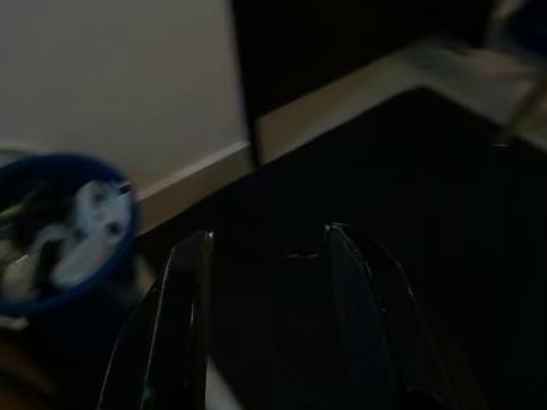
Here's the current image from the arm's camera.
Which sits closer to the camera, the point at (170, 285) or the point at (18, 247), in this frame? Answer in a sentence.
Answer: Measured from the camera, the closer of the point at (170, 285) and the point at (18, 247) is the point at (170, 285).
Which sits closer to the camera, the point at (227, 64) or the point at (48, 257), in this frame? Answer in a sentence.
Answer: Measured from the camera, the closer of the point at (227, 64) and the point at (48, 257) is the point at (48, 257).
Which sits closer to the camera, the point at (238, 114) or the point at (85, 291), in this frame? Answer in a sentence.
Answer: Measured from the camera, the closer of the point at (238, 114) and the point at (85, 291) is the point at (85, 291).
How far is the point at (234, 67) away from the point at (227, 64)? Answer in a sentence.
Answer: The distance from the point at (234, 67) to the point at (227, 64) is 20 millimeters.
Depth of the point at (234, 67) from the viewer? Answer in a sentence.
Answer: Along the camera's viewing axis, the point at (234, 67) is 996 millimeters out.
